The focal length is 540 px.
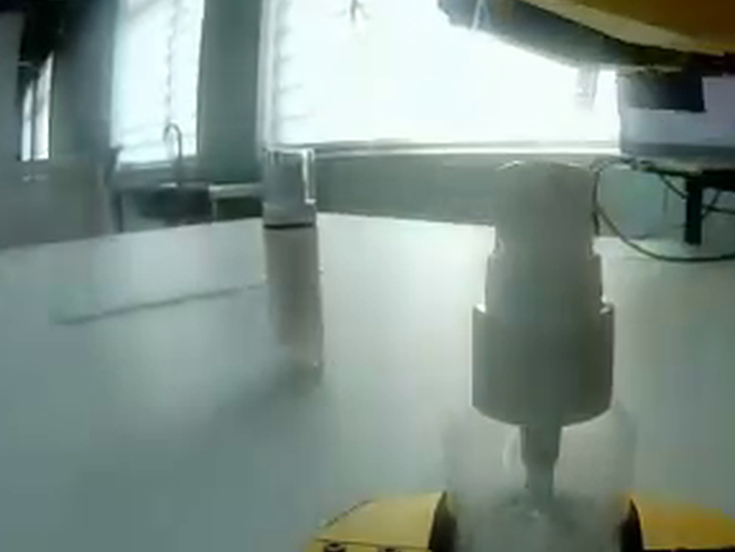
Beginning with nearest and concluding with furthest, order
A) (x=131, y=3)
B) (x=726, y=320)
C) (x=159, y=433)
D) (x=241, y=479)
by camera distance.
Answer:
(x=241, y=479)
(x=159, y=433)
(x=726, y=320)
(x=131, y=3)

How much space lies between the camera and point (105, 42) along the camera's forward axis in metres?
3.87

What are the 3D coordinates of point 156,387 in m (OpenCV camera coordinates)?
(-0.120, 0.060, 0.282)

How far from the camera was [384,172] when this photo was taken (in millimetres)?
1741

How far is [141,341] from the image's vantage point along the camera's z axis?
36.2 cm

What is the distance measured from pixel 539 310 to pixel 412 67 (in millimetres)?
1680

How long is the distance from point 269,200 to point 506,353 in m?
0.22

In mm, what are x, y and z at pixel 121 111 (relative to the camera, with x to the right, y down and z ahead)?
(-1929, -1179, 3678)

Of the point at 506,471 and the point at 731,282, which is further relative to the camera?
the point at 731,282

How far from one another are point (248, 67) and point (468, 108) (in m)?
1.25

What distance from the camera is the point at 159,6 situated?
315.0cm

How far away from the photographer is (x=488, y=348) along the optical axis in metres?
0.08

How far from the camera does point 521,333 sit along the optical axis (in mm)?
78

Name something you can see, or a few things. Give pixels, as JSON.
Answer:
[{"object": "white table", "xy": [14, 463]}]

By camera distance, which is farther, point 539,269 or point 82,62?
point 82,62

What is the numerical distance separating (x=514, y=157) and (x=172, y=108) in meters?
2.35

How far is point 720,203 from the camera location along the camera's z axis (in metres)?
0.91

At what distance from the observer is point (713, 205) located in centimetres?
92.2
